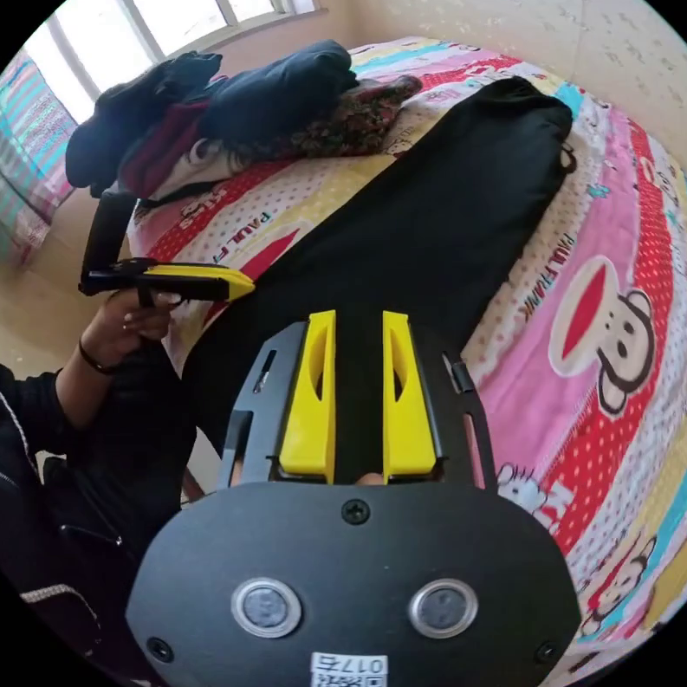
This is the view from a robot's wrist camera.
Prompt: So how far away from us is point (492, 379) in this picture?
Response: ~208 millimetres

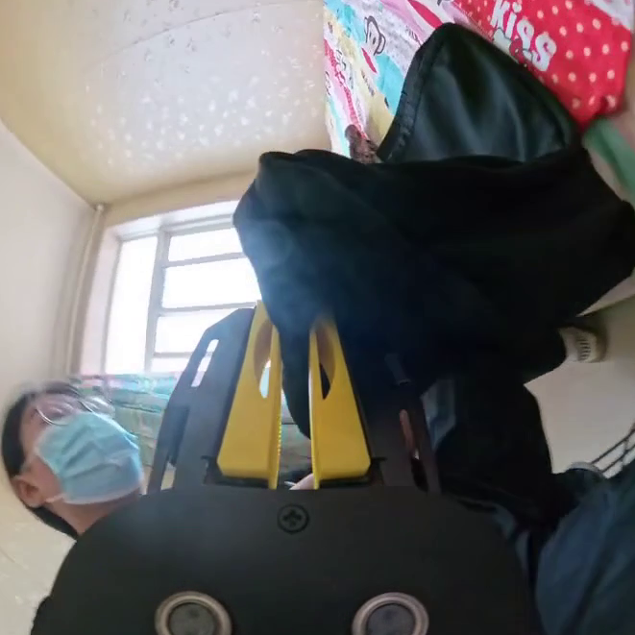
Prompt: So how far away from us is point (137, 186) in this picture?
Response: ~1949 millimetres

